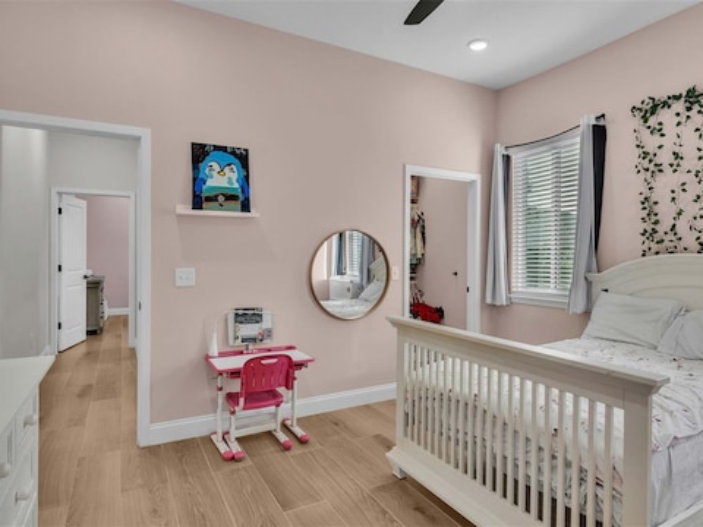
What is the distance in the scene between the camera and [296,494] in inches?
94.2

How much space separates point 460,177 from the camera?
4321 mm

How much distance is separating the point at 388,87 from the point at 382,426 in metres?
2.77

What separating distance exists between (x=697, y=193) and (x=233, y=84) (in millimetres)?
3293

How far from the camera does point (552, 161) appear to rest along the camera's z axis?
4.02 meters

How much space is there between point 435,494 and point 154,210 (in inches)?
94.3

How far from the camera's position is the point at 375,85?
3819mm

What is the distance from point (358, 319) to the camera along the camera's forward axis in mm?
3815

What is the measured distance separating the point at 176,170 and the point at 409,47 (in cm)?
204

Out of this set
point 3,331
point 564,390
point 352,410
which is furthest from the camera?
point 3,331

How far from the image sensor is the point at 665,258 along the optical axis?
3.08 meters

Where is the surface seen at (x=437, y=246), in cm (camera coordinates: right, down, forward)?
(101, -20, 529)

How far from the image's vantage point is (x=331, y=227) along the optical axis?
144 inches

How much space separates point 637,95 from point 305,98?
251 cm

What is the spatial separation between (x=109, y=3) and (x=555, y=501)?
364cm

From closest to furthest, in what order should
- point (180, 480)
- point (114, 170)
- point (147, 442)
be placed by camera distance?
1. point (180, 480)
2. point (147, 442)
3. point (114, 170)

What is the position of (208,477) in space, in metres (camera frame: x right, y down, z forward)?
(-0.80, 1.20, 2.58)

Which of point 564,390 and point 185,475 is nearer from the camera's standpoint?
point 564,390

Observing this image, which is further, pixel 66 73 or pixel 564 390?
pixel 66 73

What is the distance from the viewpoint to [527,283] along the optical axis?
14.0 feet

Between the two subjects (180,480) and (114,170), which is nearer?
(180,480)

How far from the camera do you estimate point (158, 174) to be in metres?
3.04

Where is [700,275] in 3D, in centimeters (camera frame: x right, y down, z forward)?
(229, 8, 288)
